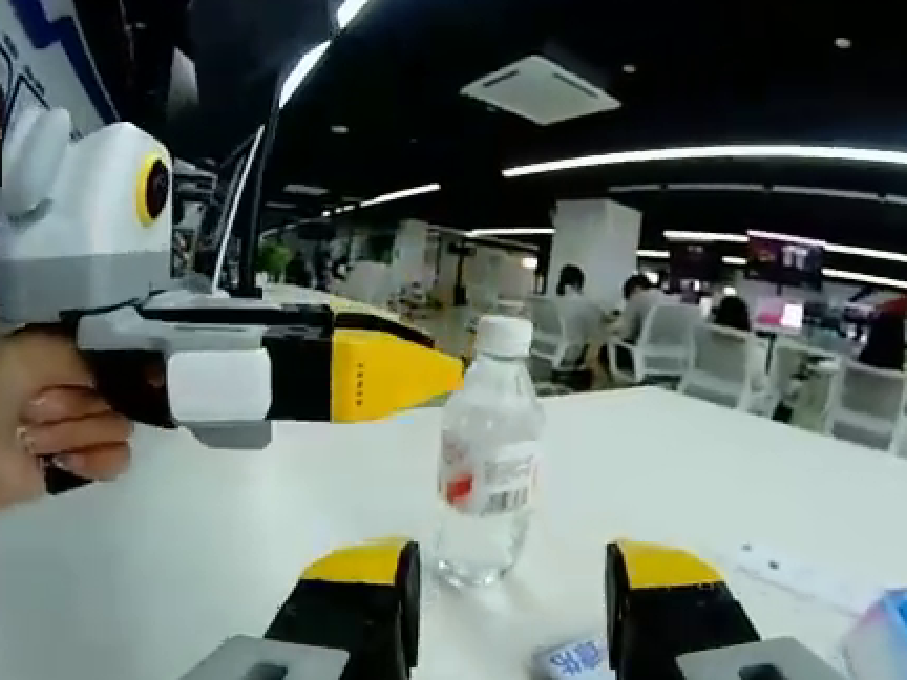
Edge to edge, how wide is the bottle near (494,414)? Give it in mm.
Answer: 57 mm
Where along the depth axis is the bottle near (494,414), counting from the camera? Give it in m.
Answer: 0.258 m
